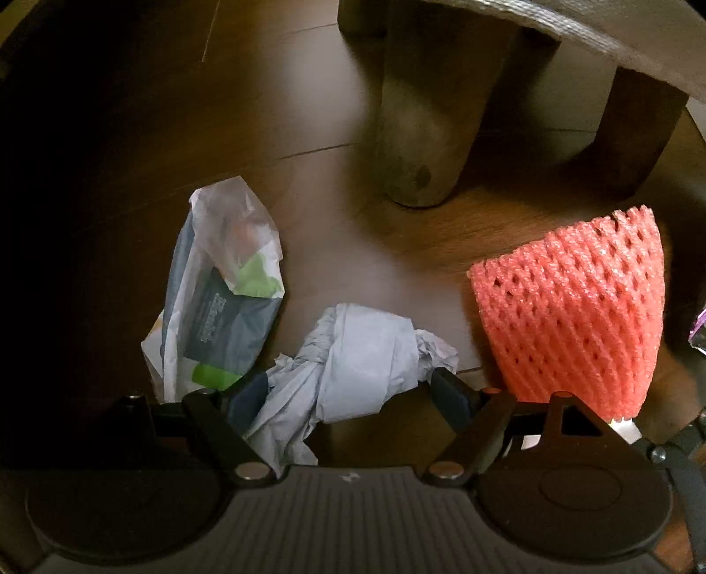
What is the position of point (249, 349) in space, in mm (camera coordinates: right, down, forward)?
(-49, 28, 156)

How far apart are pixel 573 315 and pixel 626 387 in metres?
0.04

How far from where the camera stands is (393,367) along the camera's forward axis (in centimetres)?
13.2

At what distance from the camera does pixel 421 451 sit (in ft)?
0.50

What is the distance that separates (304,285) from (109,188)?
0.638 feet

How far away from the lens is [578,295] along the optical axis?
100 millimetres

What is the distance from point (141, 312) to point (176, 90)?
194 millimetres

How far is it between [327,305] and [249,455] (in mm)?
114

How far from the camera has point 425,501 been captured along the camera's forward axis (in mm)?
49

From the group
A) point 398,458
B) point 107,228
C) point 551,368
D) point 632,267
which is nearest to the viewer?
point 632,267

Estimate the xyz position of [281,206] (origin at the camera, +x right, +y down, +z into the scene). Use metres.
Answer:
(-0.041, -0.051, 0.189)

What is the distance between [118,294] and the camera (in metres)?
0.19

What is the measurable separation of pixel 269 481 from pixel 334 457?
0.11 meters

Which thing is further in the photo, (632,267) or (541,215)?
(541,215)

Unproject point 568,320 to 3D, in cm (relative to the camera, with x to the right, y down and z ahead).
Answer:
(8.2, 1.1, 10.4)

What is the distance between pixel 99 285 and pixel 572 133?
0.37m

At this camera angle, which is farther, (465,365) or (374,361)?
(465,365)

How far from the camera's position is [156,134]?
0.21 m

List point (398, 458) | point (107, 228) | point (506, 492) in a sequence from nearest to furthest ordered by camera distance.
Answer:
1. point (506, 492)
2. point (398, 458)
3. point (107, 228)

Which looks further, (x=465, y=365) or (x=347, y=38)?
(x=347, y=38)

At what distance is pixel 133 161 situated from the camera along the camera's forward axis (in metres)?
0.21

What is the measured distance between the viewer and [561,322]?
0.11m

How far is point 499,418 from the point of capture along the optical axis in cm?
7.9
